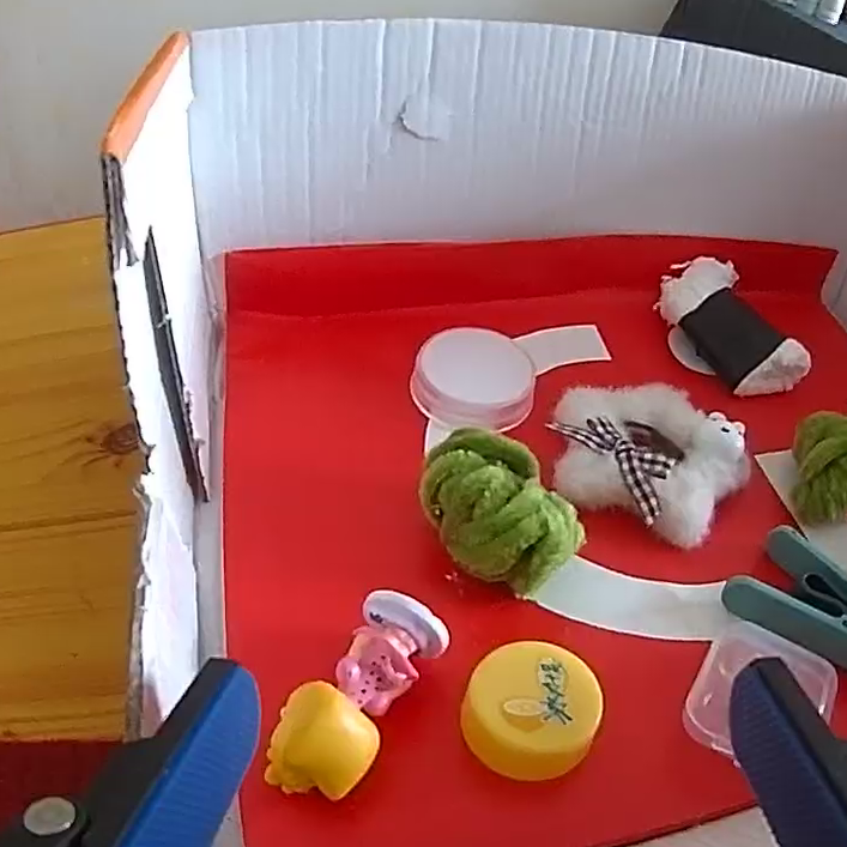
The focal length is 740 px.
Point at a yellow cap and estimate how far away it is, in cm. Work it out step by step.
Pixel: (534, 711)
Edges: (469, 682), (592, 738)
Apparent span = √((592 − 469)² + (738 − 682)²) = 135 px
Actual span ≈ 2.8 cm
Depth = focal length × actual span ÷ apparent span = 740 × 2.8 ÷ 135 = 15.3 cm
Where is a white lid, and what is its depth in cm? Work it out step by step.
Pixel: (475, 381)
Edges: (413, 373), (533, 384)
Apparent span = √((533 − 413)² + (384 − 373)²) = 121 px
Actual span ≈ 3.7 cm
Depth = focal length × actual span ÷ apparent span = 740 × 3.7 ÷ 121 = 22.6 cm
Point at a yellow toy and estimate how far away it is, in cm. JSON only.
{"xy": [325, 740], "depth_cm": 13.2}
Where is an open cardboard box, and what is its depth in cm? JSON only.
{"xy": [552, 112], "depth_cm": 22.8}
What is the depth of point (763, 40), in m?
0.903
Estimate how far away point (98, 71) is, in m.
0.963
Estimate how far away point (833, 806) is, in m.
0.074
